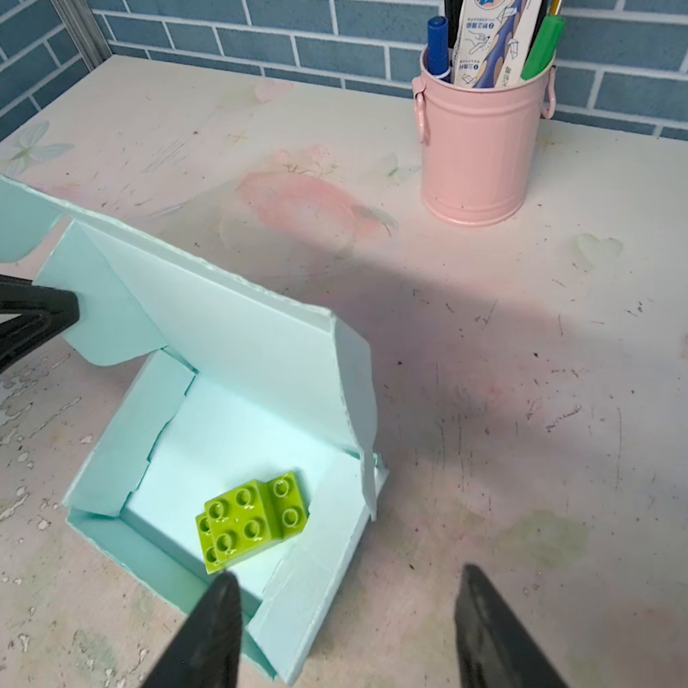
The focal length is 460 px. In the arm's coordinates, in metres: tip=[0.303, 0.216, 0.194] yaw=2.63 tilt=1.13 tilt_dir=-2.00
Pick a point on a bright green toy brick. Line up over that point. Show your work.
Bright green toy brick: pixel (251, 522)
Going straight down, the gripper lands at: (392, 661)
Gap right in the image ≈ -0.070 m
Gap up in the image ≈ 0.058 m
Image right, in the arm's axes = (cos(yaw), sin(yaw)) = (cos(2.63), sin(2.63)) = (-0.872, 0.490)
Image up, in the arm's axes = (-sin(yaw), cos(yaw)) = (-0.490, -0.872)
Move = gap right * image right + gap up * image up = -0.070 * (-0.872, 0.490) + 0.058 * (-0.490, -0.872) = (0.033, -0.085) m
Target = tip + move = (0.303, 0.216) + (0.033, -0.085) = (0.336, 0.131) m
Distance to move = sqrt(0.033^2 + (-0.085)^2) = 0.091 m
Lined up to begin with (within 0.02 m)? 0.091 >= 0.02, so no
